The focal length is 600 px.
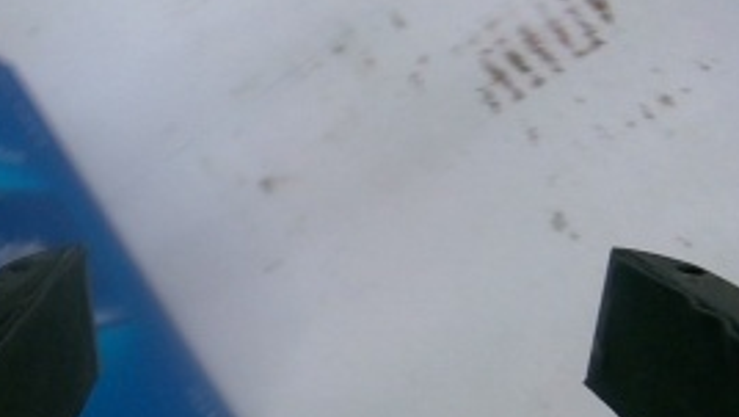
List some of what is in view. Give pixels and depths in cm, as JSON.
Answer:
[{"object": "smudges", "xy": [541, 48], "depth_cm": 30.7}]

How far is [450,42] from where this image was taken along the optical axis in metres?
0.305

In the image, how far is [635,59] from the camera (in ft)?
1.012

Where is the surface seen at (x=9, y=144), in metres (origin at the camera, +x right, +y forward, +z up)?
(-0.152, 0.236, 0.028)

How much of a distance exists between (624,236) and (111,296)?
9.50 inches

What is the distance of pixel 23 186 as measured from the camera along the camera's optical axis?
22.5cm

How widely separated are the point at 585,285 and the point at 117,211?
237 mm

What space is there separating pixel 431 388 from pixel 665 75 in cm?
18.6

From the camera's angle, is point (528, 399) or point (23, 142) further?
point (528, 399)

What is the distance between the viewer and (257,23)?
302mm

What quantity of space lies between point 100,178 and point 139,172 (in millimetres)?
21

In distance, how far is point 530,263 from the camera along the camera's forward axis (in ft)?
0.995

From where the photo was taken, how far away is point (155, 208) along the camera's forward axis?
0.296 m

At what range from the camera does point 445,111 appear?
11.97 inches

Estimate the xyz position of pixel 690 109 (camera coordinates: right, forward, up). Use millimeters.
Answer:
(149, 309, 46)

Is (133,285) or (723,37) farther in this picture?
(723,37)

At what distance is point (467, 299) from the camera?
301 millimetres

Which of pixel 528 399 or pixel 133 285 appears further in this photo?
pixel 528 399
